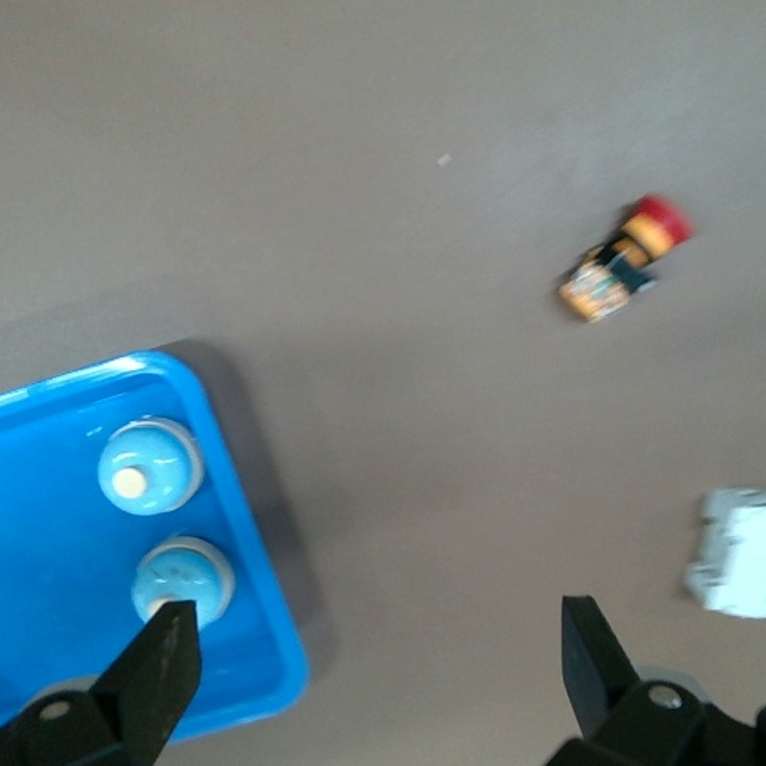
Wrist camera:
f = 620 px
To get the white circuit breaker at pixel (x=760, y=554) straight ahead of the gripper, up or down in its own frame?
down
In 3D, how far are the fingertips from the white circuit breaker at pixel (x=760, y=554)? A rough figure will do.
~33 cm
